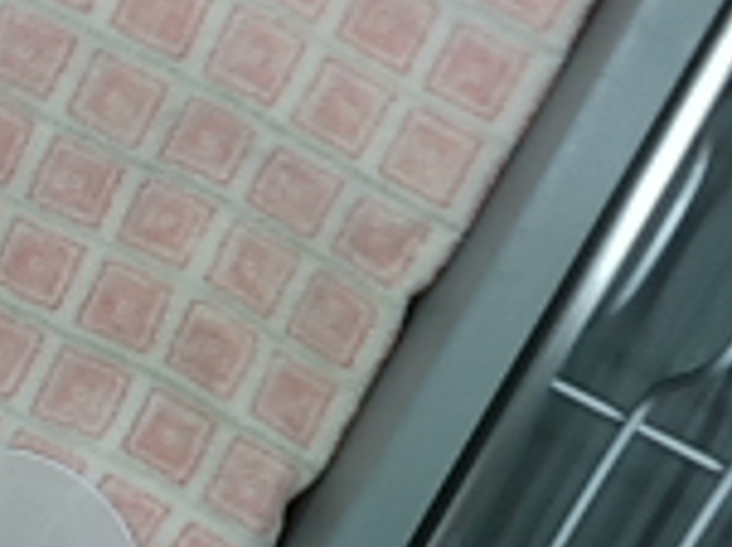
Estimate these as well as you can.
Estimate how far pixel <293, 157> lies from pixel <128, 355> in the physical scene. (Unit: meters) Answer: The distance is about 0.058 m.
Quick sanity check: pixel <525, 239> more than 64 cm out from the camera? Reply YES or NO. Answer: NO
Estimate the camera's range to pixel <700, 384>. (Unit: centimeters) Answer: Pixel <700, 384> sits about 41.5 cm away.
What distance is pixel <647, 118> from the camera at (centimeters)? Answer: The depth is 31.1 cm.
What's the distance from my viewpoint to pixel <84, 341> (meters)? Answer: It's about 0.331 m away.
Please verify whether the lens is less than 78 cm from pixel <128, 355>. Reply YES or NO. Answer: YES
